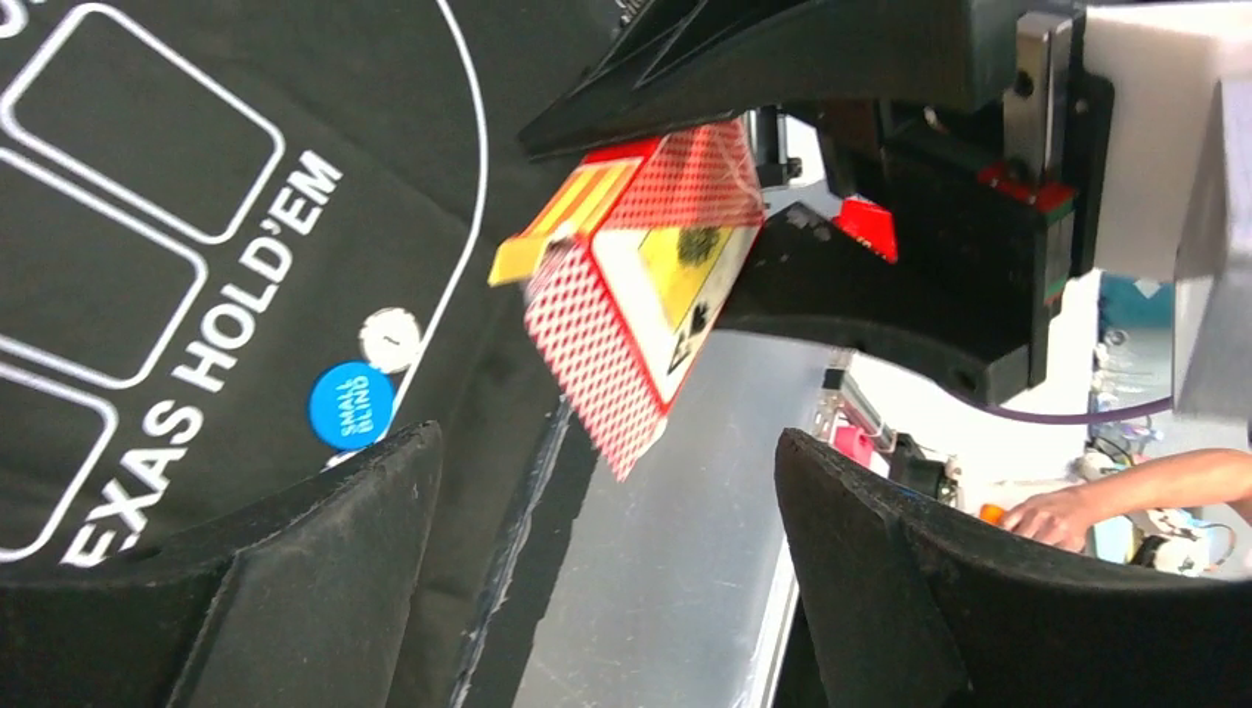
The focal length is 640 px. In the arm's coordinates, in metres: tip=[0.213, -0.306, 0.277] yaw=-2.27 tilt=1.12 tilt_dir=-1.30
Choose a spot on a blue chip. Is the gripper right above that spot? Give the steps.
Blue chip: pixel (353, 391)
Spot straight below the gripper: (589, 433)
Gap right in the picture ≈ 0.072 m (as if seen from straight overhead; perspective puts the point's pixel left of the landing spot)
Gap up in the picture ≈ -0.010 m (as if seen from straight overhead; perspective puts the point's pixel above the landing spot)
Picture right, in the arm's axes = (cos(yaw), sin(yaw)) = (cos(-2.27), sin(-2.27)) = (-0.644, -0.765)
Picture up, in the arm's axes = (-sin(yaw), cos(yaw)) = (0.765, -0.644)
Move = gap right × picture right + gap up × picture up = 0.072 × (-0.644, -0.765) + (-0.010) × (0.765, -0.644) = (-0.054, -0.049) m
Target = tip + move = (0.213, -0.306) + (-0.054, -0.049) = (0.159, -0.355) m
Distance to move = √((-0.054)² + (-0.049)²) = 0.073 m
Lined up (within 0.02 m)? 0.073 ≥ 0.02, so no
